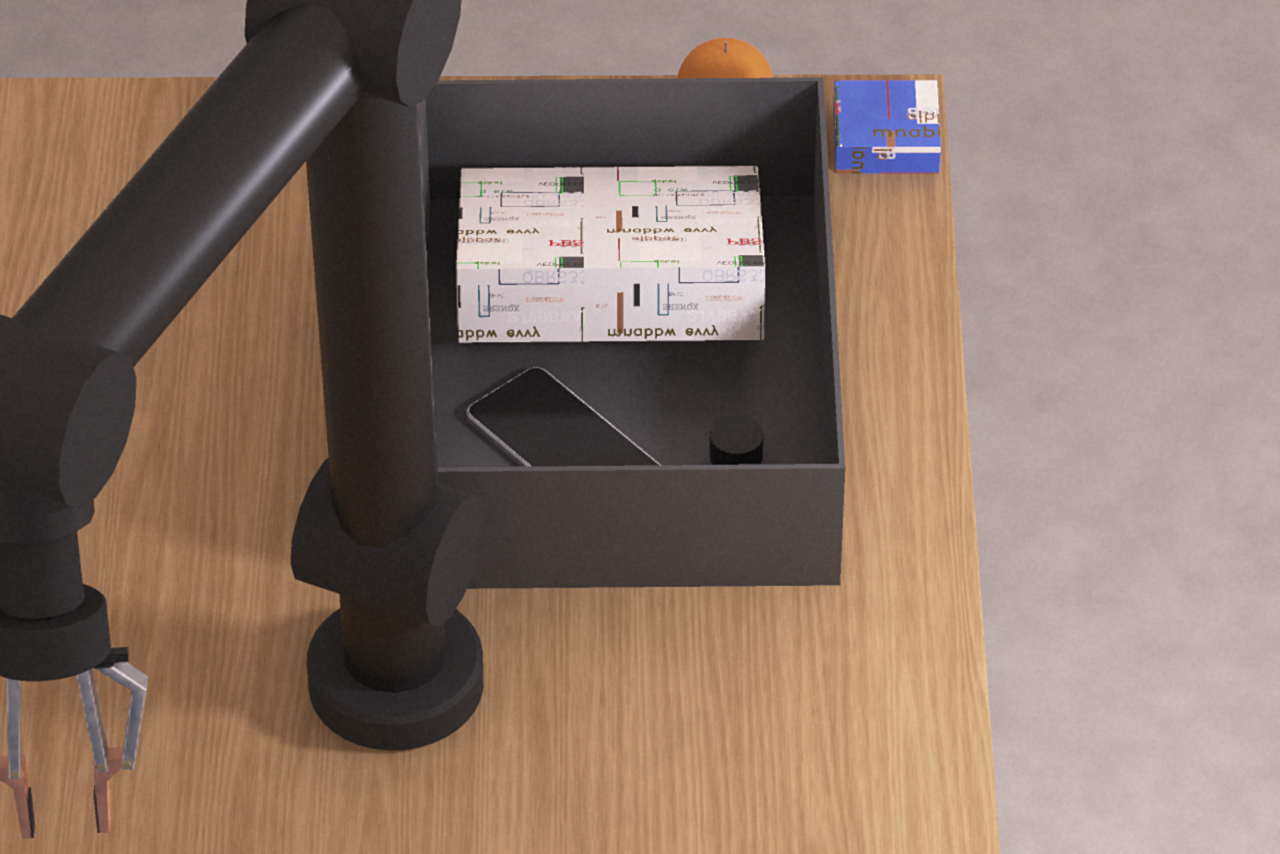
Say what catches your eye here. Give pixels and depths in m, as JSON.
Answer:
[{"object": "cap", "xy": [736, 441], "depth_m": 3.443}]

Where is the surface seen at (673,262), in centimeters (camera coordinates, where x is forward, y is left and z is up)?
(345.7, -2.4, 11.8)

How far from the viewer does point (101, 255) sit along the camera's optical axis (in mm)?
2730

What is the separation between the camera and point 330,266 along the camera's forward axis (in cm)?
298.4

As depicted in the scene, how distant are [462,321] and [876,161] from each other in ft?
1.266

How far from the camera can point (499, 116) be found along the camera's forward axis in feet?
11.782

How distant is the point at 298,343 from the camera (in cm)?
354.8

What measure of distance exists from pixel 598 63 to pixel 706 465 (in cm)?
175.5

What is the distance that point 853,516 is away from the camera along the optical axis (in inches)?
134.93

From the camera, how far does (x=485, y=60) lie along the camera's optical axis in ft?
16.423

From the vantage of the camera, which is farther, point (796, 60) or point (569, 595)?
point (796, 60)

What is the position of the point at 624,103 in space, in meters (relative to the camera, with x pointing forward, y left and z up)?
(3.583, 0.012, 0.241)

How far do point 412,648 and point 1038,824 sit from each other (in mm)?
1192

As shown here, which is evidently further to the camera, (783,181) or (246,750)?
(783,181)

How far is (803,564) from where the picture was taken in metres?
3.365

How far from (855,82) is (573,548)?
1.773 feet

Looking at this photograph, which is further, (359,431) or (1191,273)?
(1191,273)

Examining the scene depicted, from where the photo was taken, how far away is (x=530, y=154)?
361.9 centimetres
